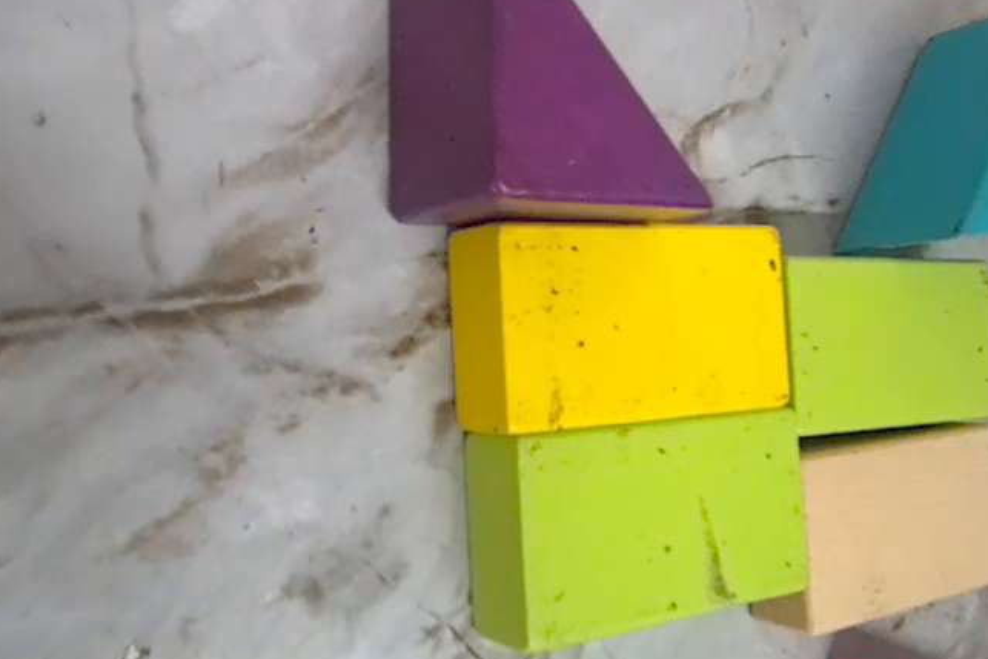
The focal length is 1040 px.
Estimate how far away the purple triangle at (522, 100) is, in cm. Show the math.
Actual size ~ 3.8 cm
Endpoints: (388, 193), (603, 44)
Size in the image = sqrt((603 - 388)**2 + (193 - 44)**2) = 262 px
Distance = focal length * actual size / size in the image = 1040 * 3.8 / 262 = 15.1 cm
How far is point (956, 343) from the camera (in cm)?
20.4
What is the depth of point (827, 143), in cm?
21.4
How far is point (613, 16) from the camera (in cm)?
18.9
